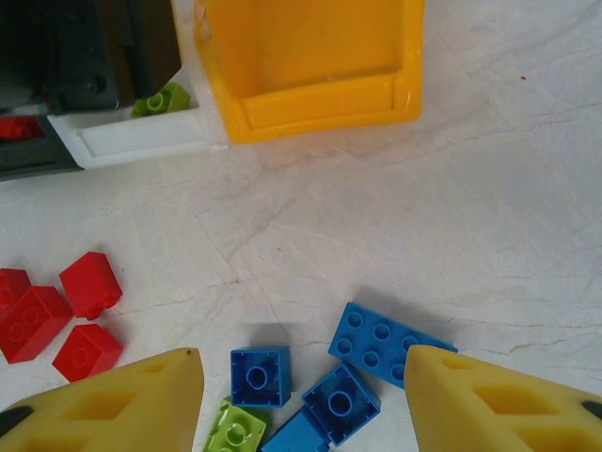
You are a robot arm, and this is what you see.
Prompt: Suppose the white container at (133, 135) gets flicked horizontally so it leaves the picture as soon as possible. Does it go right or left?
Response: Left

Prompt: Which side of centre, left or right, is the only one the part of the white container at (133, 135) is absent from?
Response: Right

